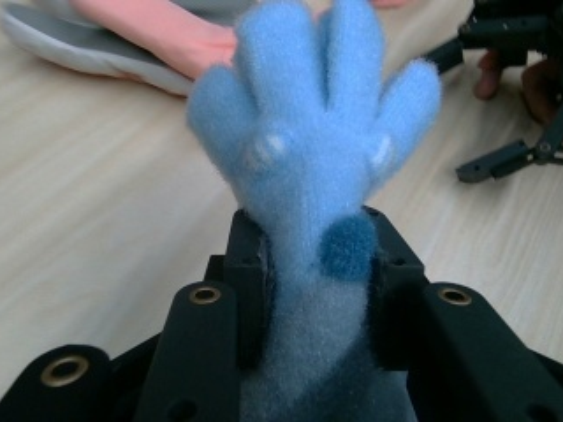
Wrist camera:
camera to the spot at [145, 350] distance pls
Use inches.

I'd estimate 2.7 inches.

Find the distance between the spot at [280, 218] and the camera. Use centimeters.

The spot at [280, 218] sits about 8.8 centimeters away.

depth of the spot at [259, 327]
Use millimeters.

81 millimeters or so.

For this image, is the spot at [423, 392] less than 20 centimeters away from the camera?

yes

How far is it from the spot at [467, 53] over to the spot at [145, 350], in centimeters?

approx 35.1 centimeters

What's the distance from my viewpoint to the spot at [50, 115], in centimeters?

I'd say 22.0 centimeters.

